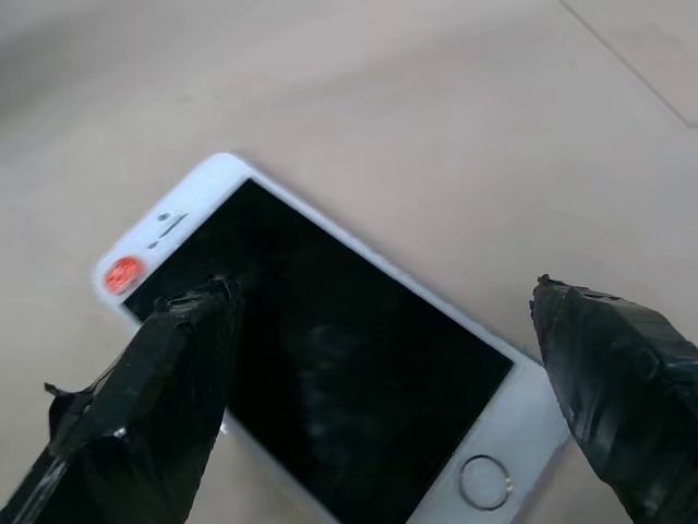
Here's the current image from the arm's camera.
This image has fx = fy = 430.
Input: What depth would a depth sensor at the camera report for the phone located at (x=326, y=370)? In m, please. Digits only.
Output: 0.102
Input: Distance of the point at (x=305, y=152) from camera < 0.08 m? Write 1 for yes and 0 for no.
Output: 0
